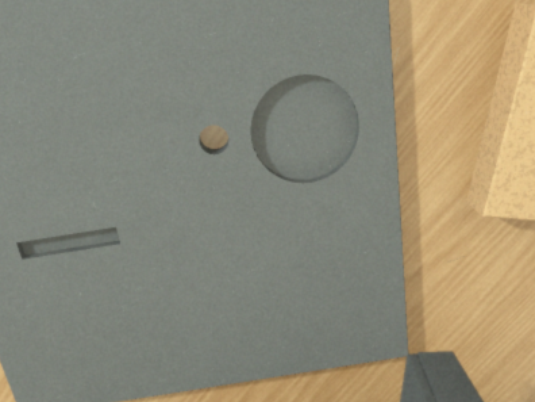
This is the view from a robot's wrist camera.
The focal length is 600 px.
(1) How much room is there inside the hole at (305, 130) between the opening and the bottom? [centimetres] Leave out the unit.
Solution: 0.5
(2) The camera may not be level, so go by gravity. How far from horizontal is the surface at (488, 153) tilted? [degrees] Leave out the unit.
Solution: 90
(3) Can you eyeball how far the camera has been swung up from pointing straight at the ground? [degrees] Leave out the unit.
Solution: 20
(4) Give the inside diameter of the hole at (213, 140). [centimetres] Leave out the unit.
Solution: 1.2
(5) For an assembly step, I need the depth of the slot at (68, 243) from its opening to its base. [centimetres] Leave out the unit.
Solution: 0.5
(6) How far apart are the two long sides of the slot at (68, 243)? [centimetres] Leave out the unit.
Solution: 0.8
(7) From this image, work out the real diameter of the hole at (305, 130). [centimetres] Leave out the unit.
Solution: 4.5
